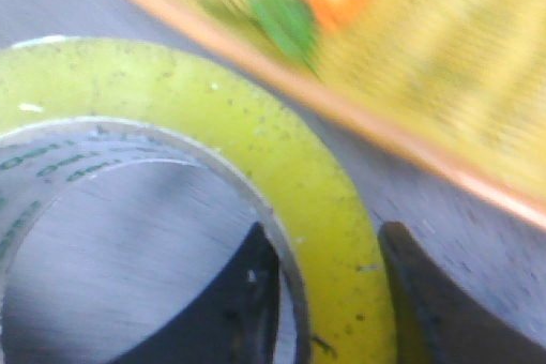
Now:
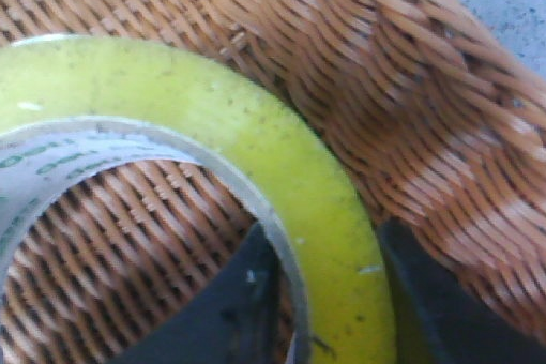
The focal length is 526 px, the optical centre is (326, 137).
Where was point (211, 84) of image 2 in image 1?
moved
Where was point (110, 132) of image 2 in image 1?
moved
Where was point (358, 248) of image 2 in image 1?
moved
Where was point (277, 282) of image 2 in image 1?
on the gripper
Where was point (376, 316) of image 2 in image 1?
moved
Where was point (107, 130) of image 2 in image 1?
moved
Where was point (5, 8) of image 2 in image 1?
out of view
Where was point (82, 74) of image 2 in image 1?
moved
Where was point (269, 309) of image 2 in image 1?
on the gripper
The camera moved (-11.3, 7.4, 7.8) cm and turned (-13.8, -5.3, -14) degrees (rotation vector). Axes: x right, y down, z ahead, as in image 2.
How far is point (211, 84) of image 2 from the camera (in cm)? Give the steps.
Match in image 1: it moved, so can't triangulate
Depth: about 9.6 cm
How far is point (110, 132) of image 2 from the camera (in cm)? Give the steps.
Match in image 1: it moved, so can't triangulate
Depth: about 9.5 cm
